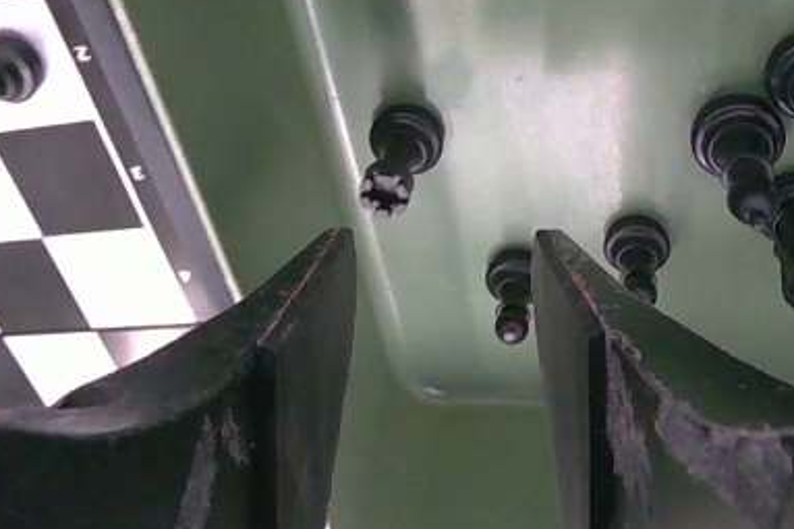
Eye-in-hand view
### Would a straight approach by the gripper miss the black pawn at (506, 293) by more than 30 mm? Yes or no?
Yes

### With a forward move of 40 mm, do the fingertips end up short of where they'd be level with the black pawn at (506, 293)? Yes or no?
No

